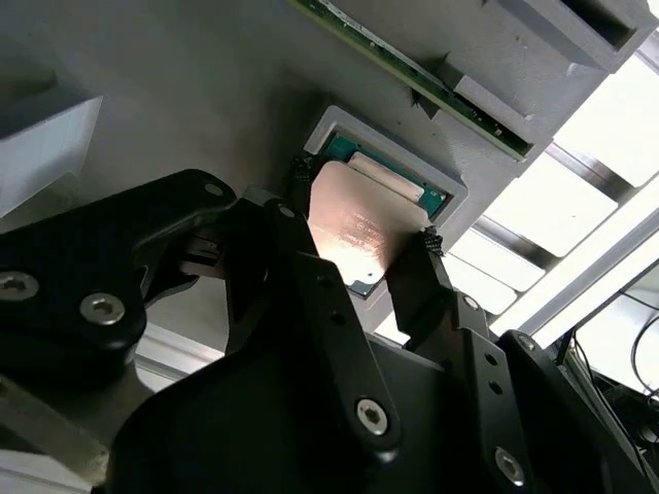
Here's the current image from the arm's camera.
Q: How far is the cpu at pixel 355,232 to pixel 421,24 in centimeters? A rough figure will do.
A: 7 centimeters
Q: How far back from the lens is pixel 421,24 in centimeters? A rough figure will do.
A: 12 centimeters
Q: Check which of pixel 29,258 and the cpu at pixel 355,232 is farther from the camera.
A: the cpu at pixel 355,232
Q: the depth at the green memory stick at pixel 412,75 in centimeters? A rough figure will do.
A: 11 centimeters
